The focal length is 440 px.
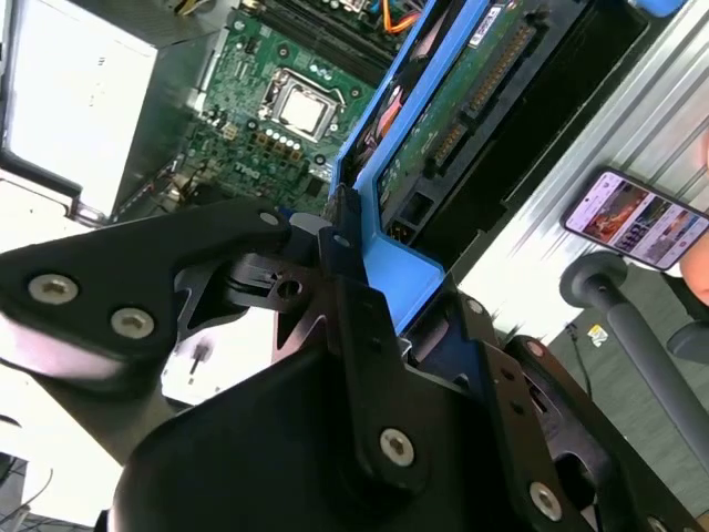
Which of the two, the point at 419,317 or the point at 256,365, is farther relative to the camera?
the point at 256,365

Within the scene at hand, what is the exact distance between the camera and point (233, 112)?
1.395 ft

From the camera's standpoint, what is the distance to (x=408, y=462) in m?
0.064

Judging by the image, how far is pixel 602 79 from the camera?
103 millimetres

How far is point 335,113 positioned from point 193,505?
41.0 cm

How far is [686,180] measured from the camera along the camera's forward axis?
478 mm

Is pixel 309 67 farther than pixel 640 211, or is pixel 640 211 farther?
pixel 640 211

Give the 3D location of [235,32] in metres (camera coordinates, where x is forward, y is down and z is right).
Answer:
(0.389, -0.206, -0.105)

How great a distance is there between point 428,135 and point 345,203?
0.113 feet

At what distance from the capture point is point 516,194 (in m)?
0.121

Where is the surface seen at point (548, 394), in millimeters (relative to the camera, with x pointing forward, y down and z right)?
(107, 32, 48)

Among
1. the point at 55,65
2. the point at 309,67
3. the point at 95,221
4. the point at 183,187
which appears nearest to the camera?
the point at 55,65

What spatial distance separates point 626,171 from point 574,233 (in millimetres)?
84

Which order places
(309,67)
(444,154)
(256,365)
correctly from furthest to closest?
1. (256,365)
2. (309,67)
3. (444,154)

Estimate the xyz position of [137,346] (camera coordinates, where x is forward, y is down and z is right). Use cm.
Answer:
(6.4, 1.2, -3.2)

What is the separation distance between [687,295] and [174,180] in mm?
920

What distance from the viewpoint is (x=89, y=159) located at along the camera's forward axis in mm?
305

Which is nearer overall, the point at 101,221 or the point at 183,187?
the point at 101,221

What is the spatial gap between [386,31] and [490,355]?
0.354 metres

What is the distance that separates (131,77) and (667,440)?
8.442 ft

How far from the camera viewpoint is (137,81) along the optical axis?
0.912 feet

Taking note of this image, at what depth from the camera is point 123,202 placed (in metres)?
0.344

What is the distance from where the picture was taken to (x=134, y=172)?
337mm
